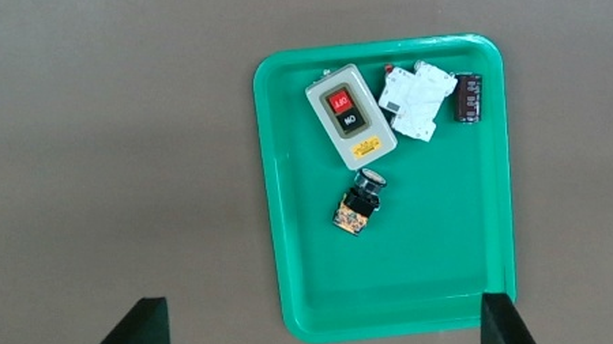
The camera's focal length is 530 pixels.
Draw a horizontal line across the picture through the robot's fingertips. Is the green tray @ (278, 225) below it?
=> No.
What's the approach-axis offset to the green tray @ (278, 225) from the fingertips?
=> Something like 403 mm.
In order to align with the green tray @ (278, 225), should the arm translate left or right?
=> Looks like left.
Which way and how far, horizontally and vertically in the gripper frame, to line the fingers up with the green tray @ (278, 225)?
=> It's 80 mm left and 103 mm down.
